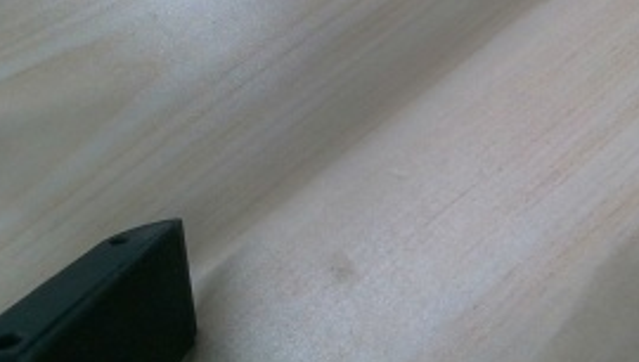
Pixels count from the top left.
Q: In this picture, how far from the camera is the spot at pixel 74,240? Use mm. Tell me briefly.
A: From the viewpoint of this photo, the spot at pixel 74,240 is 151mm away.
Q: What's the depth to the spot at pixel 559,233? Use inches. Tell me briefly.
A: From the lens, the spot at pixel 559,233 is about 5.3in away.
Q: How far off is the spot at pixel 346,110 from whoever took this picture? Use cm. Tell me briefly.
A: The distance from the camera to the spot at pixel 346,110 is 16.4cm.
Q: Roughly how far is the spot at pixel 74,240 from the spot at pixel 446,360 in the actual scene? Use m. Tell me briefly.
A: The spot at pixel 74,240 and the spot at pixel 446,360 are 0.106m apart.
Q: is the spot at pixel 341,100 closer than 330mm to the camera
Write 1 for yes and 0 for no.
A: 1
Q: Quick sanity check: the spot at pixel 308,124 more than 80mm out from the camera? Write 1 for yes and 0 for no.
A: 1
